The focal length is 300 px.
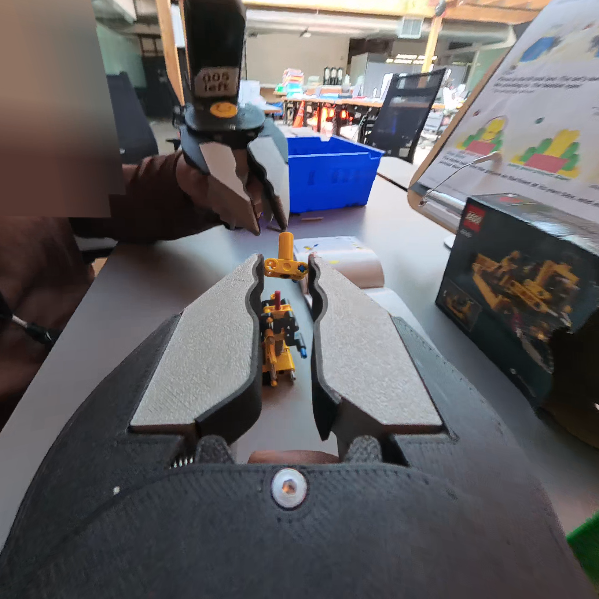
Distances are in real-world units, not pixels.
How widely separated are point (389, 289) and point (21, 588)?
34.1 cm

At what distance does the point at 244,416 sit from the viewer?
0.073m

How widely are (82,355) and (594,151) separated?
49.4cm

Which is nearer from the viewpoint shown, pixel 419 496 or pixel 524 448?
pixel 419 496

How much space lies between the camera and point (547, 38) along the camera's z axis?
33.3cm

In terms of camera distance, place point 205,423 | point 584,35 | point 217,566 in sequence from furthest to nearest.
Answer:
point 584,35
point 205,423
point 217,566

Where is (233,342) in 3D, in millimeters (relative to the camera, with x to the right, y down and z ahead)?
(-19, 12, 84)

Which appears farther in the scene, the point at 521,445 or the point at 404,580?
the point at 521,445

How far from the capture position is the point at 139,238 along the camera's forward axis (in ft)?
1.369

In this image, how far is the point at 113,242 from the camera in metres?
0.523

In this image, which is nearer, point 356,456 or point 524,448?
point 356,456

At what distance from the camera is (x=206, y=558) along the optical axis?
0.143 feet

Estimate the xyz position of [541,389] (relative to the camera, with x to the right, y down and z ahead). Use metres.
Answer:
(0.175, 0.064, 0.226)

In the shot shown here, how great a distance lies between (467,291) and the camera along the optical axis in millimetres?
288

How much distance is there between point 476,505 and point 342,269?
307mm

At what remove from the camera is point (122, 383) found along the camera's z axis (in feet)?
0.235

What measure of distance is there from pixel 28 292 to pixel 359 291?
0.340 m

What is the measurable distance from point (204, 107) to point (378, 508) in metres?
0.323

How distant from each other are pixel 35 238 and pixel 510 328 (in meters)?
0.456

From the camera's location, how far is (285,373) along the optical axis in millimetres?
250

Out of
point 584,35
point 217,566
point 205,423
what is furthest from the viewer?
point 584,35

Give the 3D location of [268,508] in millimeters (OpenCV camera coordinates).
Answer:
(-5, 33, 49)

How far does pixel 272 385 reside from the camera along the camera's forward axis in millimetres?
235
